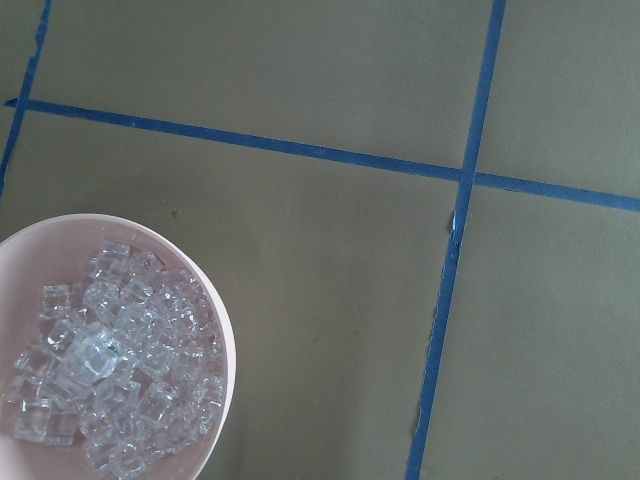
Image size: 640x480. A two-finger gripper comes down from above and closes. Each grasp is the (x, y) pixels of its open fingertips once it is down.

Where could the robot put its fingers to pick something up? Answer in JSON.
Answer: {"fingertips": [[88, 308], [127, 386]]}

